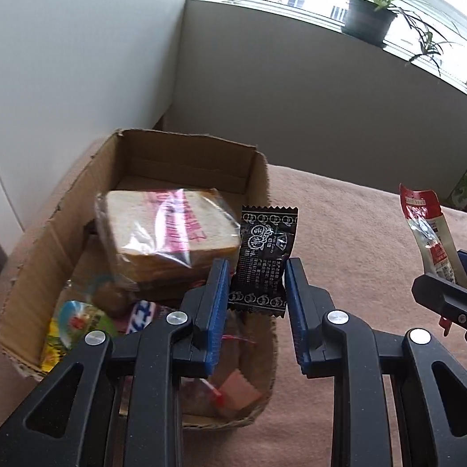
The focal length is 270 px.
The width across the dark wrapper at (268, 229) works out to 2.0 centimeters.
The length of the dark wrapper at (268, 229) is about 4.8 centimeters.
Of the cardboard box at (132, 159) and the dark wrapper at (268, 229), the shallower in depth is the dark wrapper.
